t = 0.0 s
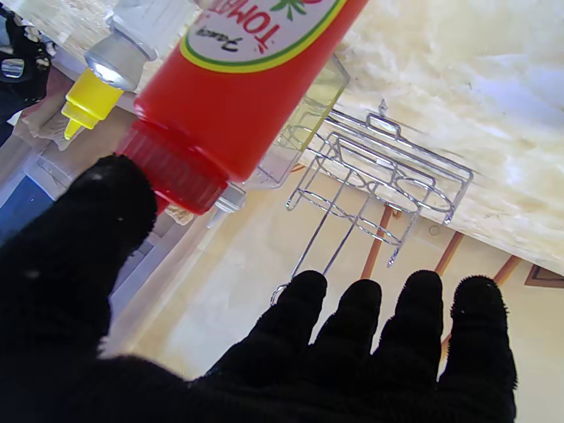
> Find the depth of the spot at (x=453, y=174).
Maybe 269 mm.
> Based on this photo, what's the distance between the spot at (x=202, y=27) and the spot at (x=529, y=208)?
Around 279 mm.
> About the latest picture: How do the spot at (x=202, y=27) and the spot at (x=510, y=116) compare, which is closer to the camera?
The spot at (x=202, y=27) is in front.
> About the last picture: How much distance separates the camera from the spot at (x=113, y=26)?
The camera is 232 mm from the spot at (x=113, y=26).
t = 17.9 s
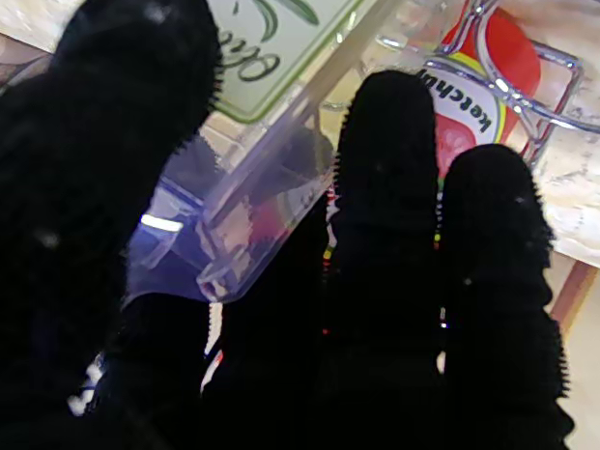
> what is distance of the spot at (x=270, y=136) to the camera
The spot at (x=270, y=136) sits about 104 mm away.
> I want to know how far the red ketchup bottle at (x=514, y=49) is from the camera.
Around 167 mm.
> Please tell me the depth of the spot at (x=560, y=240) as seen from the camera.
Estimated at 273 mm.
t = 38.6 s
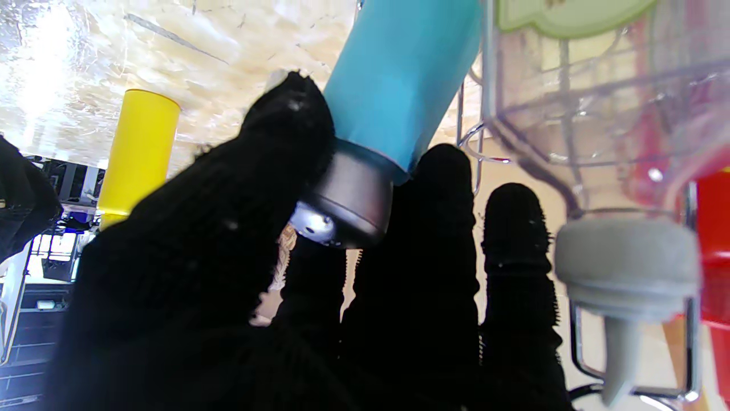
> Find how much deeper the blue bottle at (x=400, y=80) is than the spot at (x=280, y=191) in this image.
31 mm behind.
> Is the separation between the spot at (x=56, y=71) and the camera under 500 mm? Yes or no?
Yes
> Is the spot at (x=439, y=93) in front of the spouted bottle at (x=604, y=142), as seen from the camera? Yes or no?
No
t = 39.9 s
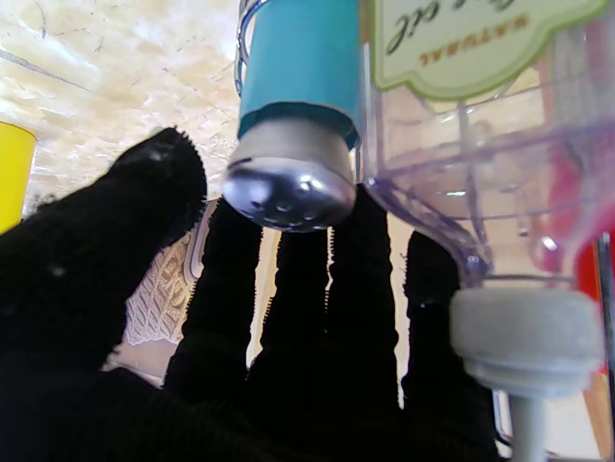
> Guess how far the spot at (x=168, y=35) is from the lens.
I'd say 164 mm.
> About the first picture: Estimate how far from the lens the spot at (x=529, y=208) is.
253 mm.
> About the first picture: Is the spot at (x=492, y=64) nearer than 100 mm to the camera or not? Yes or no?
No
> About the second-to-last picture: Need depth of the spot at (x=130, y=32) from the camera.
Roughly 198 mm.
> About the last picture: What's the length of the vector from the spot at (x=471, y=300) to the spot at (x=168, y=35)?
My estimate is 174 mm.
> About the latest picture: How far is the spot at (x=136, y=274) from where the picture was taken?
It's 64 mm away.
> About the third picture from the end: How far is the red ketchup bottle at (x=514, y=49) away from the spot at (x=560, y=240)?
Roughly 137 mm in a straight line.
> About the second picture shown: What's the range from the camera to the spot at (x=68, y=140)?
It's roughly 65 mm from the lens.
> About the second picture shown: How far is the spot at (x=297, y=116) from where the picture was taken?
Estimated at 108 mm.
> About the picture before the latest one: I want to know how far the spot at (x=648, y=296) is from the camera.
The camera is 49 mm from the spot at (x=648, y=296).
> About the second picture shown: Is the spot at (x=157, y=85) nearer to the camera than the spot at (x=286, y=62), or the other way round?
The spot at (x=157, y=85), it seems.
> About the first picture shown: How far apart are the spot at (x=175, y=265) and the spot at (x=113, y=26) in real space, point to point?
Just about 374 mm.
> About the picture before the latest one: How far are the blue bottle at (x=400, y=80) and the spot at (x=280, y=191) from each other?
Approximately 57 mm.
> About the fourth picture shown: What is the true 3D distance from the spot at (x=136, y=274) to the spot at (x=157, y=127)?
Around 226 mm.
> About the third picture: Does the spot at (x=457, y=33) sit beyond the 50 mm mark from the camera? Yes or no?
Yes
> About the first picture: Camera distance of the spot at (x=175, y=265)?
Its depth is about 531 mm.
